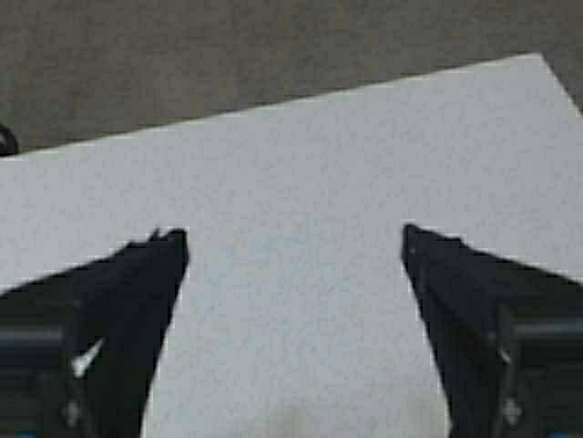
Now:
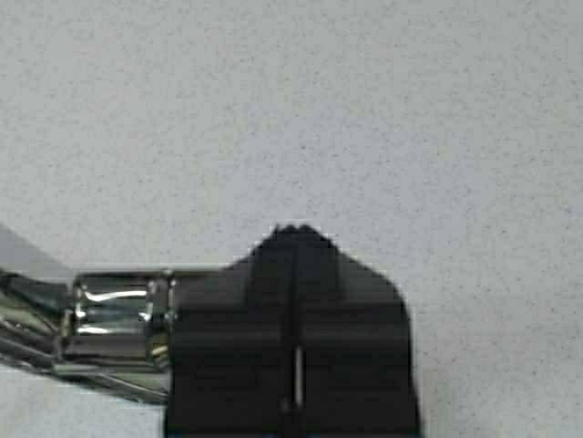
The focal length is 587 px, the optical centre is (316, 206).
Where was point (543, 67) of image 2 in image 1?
[326, 211]
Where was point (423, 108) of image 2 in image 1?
[233, 260]
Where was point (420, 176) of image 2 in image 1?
[233, 318]
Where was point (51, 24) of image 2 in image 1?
out of view
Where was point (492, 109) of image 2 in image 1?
[288, 252]
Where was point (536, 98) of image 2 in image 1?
[322, 237]
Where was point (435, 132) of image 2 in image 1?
[244, 279]
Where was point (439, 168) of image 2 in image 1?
[248, 309]
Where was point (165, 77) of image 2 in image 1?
[18, 269]
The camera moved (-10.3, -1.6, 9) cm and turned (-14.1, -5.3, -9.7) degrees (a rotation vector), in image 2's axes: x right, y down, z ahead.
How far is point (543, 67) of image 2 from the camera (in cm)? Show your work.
Same point in image 1: (326, 211)
Lens distortion: small
Corrected for the turn = (326, 211) rotated by (14.1, 5.3, 9.7) degrees = (393, 70)
Parallax in x = 393 - 543 = -150 px
Pixels from centre = 393 - 316 = 77 px
Depth = (focal length * move right - pixels from centre * move ahead) / parallax = (587 * (-10.3) - 77 * 9) / (-150) = (-6046.1 - 693) / (-150) = -6739.1 / (-150) = 44.9 cm
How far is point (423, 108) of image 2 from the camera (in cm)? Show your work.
Same point in image 1: (233, 260)
Lens distortion: small
Corrected for the turn = (233, 260) rotated by (14.1, 5.3, 9.7) degrees = (292, 105)
Parallax in x = 292 - 423 = -131 px
Pixels from centre = 292 - 316 = -24 px
Depth = (focal length * move right - pixels from centre * move ahead) / parallax = (587 * (-10.3) - (-24) * 9) / (-131) = (-6046.1 - (-216)) / (-131) = -5830.1 / (-131) = 44.5 cm
